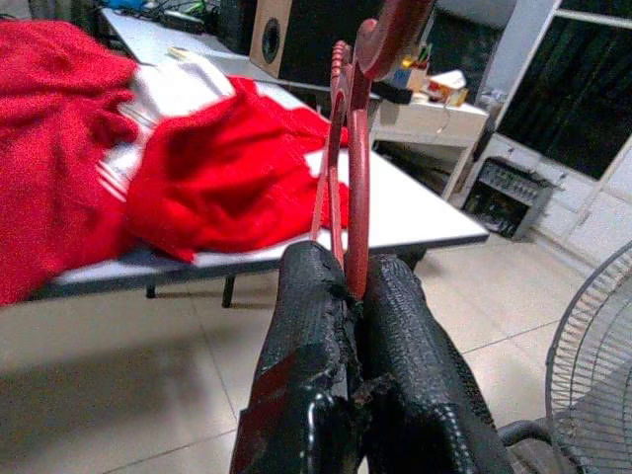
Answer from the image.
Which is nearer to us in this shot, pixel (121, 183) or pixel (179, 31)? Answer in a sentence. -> Pixel (121, 183) is closest.
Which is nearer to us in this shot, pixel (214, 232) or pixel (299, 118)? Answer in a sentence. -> Pixel (214, 232) is closest.
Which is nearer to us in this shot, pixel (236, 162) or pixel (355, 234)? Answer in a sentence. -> Pixel (355, 234) is closest.
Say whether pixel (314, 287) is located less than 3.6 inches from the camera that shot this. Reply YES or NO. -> YES
